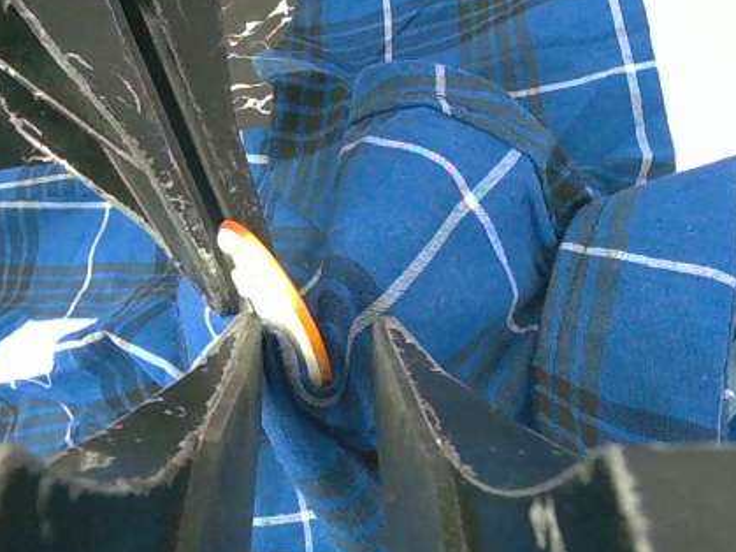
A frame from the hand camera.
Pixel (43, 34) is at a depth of 12.1 centimeters.
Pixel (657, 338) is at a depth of 21.2 centimeters.
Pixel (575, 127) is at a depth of 28.1 centimeters.
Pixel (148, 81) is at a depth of 13.3 centimeters.
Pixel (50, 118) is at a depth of 16.6 centimeters.
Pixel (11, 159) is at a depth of 42.0 centimeters.
